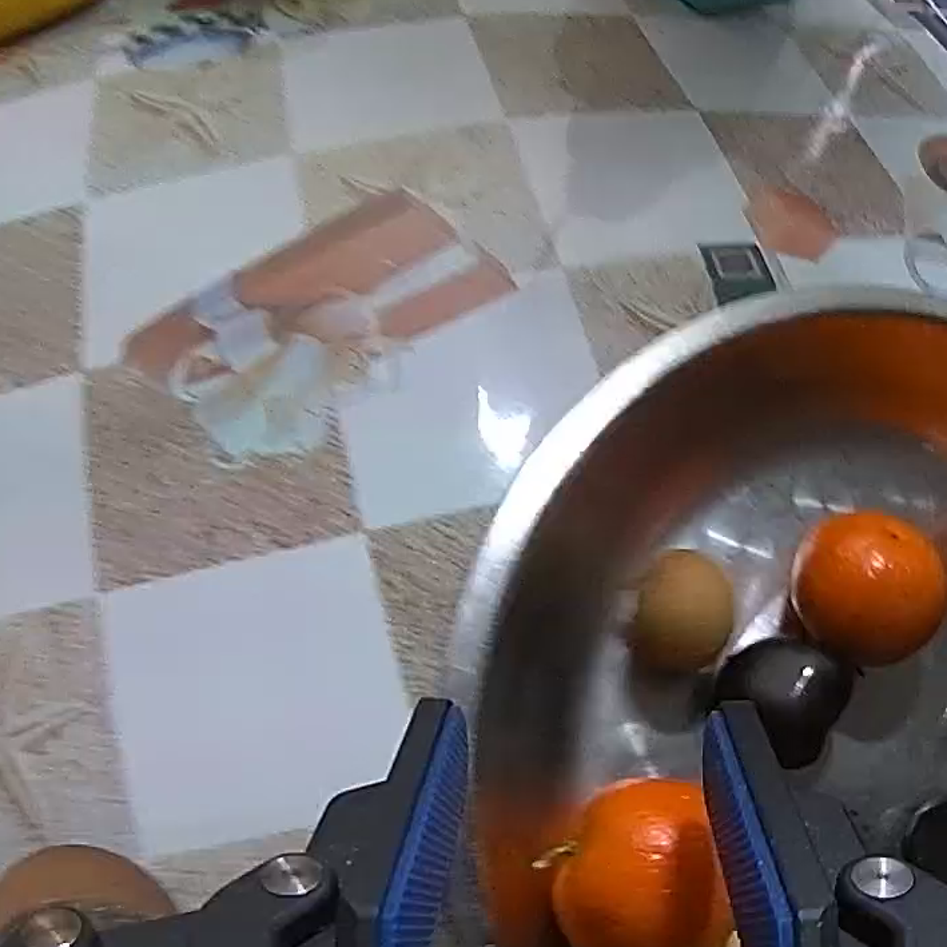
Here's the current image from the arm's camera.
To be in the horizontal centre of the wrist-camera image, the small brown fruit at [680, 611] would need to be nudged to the left.
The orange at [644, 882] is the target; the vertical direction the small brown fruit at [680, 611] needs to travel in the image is down.
